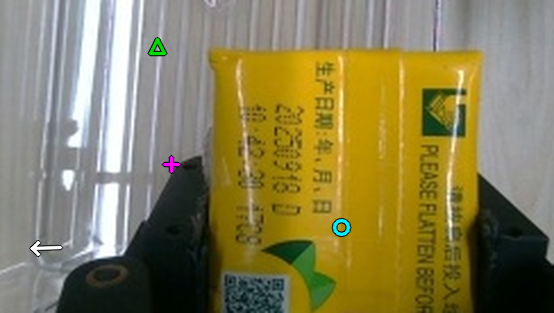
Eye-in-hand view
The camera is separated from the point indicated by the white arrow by 22.2 cm.
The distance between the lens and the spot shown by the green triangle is 22.4 cm.
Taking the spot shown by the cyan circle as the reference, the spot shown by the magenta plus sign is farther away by 14.4 cm.
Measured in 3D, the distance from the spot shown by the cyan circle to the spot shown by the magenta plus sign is 15.6 cm.
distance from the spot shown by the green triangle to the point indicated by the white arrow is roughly 10.8 cm
